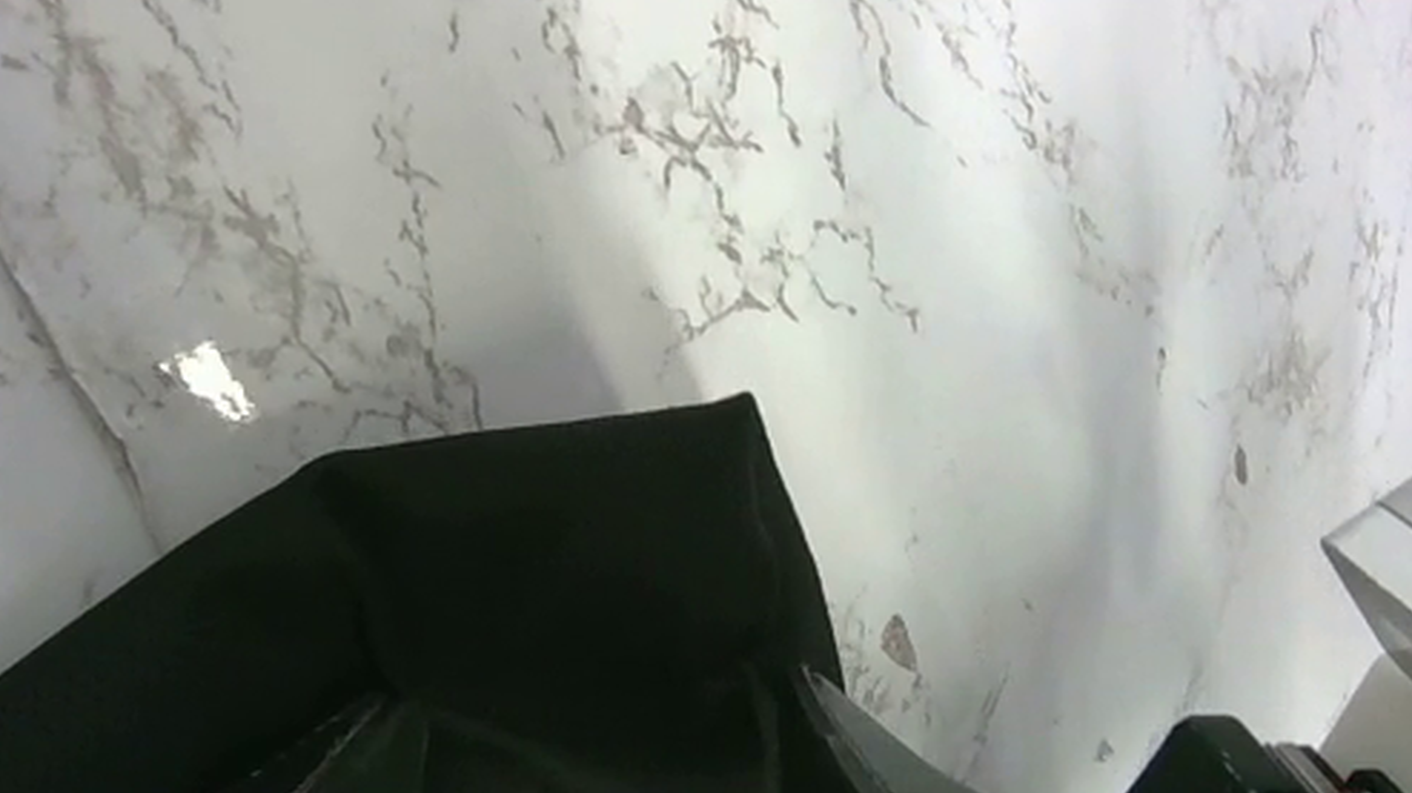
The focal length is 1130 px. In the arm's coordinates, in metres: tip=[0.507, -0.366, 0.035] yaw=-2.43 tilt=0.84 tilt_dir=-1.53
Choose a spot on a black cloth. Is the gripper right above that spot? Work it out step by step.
Black cloth: pixel (559, 585)
Where the gripper would land: (561, 680)
Error right in the picture ~ -0.002 m
Error up in the picture ~ 0.015 m
Picture right, in the arm's axes = (cos(yaw), sin(yaw)) = (cos(-2.43), sin(-2.43)) = (-0.757, -0.653)
Picture up, in the arm's axes = (-sin(yaw), cos(yaw)) = (0.653, -0.757)
Move = error right * picture right + error up * picture up = -0.002 * (-0.757, -0.653) + 0.015 * (0.653, -0.757) = (0.011, -0.010) m
New position = tip + move = (0.507, -0.366) + (0.011, -0.010) = (0.518, -0.376) m
Length of the move = sqrt(0.011**2 + (-0.010)**2) = 0.015 m
Lined up (within 0.02 m)? 0.015 < 0.02, so yes
